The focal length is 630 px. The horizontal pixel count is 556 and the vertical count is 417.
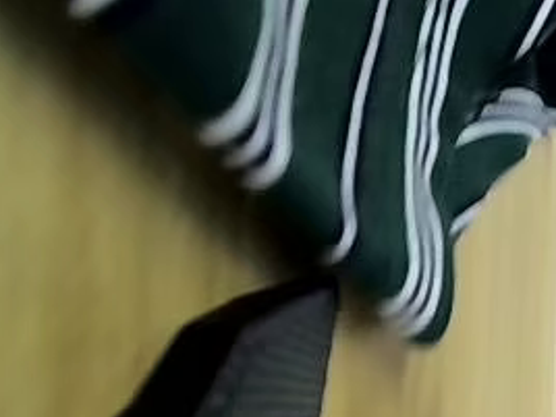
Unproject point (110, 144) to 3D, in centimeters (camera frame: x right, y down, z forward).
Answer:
(-2.2, -0.9, 9.3)

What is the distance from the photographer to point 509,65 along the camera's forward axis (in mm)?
136

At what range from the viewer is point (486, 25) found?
127mm

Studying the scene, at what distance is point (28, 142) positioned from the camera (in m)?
0.090

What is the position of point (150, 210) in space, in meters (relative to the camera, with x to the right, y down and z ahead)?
(-0.017, 0.000, 0.094)

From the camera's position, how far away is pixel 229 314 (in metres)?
0.079

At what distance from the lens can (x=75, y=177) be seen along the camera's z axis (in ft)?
0.299

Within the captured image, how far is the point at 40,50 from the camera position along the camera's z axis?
9.2cm

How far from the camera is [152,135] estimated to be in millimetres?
95

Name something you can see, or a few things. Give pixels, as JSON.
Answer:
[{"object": "sleeve hem", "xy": [422, 272]}]

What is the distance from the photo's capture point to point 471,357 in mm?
160
